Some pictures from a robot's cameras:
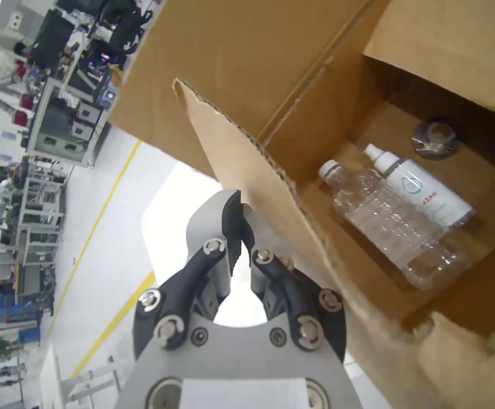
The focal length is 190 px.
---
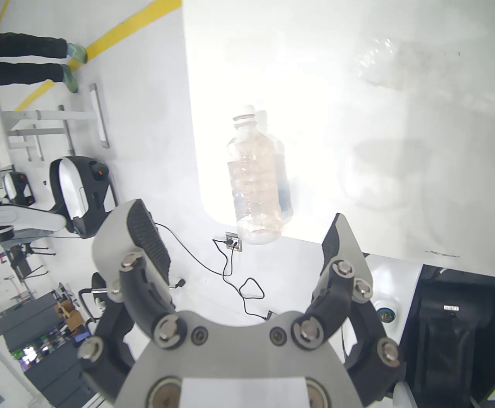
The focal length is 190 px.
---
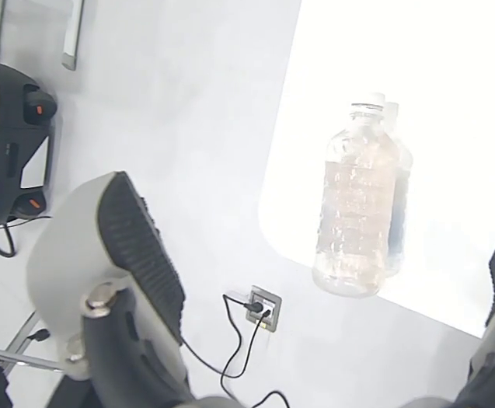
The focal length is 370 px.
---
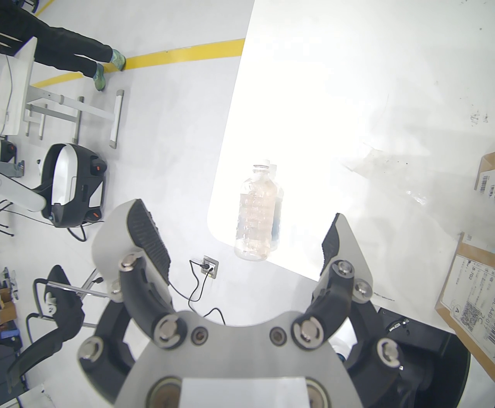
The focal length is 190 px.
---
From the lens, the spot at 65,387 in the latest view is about 219.1 cm away.
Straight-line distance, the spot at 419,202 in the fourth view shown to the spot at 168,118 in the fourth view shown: 141.4 cm.
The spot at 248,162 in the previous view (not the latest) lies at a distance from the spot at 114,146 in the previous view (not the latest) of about 63.4 cm.
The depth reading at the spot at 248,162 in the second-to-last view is 119.6 cm.
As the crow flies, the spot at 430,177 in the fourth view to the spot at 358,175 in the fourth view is 9.7 cm.
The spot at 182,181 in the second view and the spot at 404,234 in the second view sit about 116.2 cm from each other.
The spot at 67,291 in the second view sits 359.5 cm from the camera.
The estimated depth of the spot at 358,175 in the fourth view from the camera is 29.8 cm.
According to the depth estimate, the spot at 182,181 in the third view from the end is 120.3 cm from the camera.
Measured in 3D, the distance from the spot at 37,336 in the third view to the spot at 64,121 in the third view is 98.7 cm.
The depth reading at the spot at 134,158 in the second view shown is 135.0 cm.
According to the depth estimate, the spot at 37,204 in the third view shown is 180.8 cm from the camera.
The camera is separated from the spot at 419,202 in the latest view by 26.2 cm.
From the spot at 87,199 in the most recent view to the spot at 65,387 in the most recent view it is 293.7 cm.
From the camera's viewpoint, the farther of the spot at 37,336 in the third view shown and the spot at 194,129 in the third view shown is the spot at 37,336 in the third view shown.
